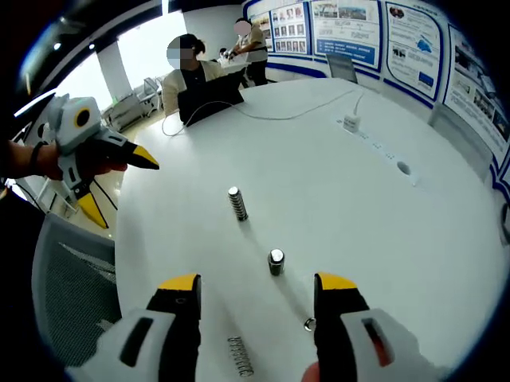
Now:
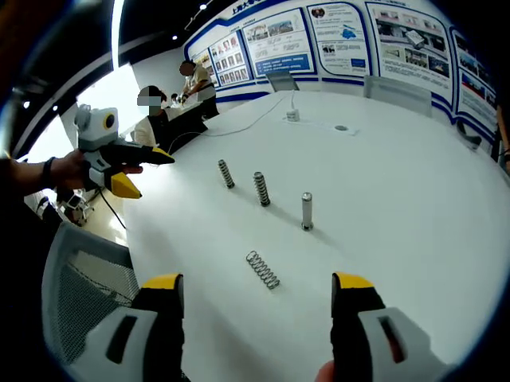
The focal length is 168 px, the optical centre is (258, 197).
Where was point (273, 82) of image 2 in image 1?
[332, 65]
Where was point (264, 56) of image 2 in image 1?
[329, 35]
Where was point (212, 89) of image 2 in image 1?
[264, 53]
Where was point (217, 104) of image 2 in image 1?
[267, 69]
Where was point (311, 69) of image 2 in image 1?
[374, 65]
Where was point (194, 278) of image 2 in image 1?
hidden
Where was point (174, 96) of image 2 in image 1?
[222, 51]
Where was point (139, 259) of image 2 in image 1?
[122, 269]
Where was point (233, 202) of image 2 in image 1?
[238, 248]
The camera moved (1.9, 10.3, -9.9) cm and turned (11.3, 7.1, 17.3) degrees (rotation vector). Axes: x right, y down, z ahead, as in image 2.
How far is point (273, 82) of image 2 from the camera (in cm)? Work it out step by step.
In image 1: (332, 65)
Lens distortion: too large to triangulate
Estimated depth ≈ 160.1 cm
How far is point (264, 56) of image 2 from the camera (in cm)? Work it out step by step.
In image 1: (329, 35)
Lens distortion: too large to triangulate
Estimated depth ≈ 194.6 cm
